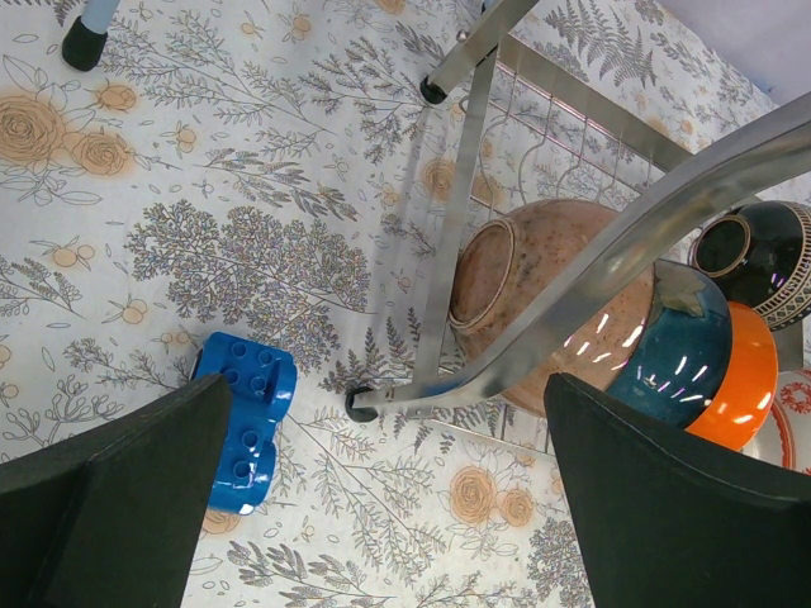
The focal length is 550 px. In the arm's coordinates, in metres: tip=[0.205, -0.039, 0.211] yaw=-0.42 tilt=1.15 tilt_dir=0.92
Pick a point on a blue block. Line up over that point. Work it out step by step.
Blue block: pixel (245, 418)
Spot straight below the gripper: (250, 406)
Offset right in the image ≈ -0.003 m
Offset up in the image ≈ -0.007 m
Image right, in the arm's axes = (cos(yaw), sin(yaw)) = (cos(-0.42), sin(-0.42)) = (0.913, -0.408)
Image up, in the arm's axes = (-sin(yaw), cos(yaw)) = (0.408, 0.913)
Move = offset right * image right + offset up * image up = -0.003 * (0.913, -0.408) + (-0.007) * (0.408, 0.913) = (-0.006, -0.005) m
Target = tip + move = (0.205, -0.039) + (-0.006, -0.005) = (0.199, -0.044) m
Length of the move = sqrt((-0.006)^2 + (-0.005)^2) = 0.008 m
Lined up to begin with (within 0.02 m)? 0.008 < 0.02, so yes
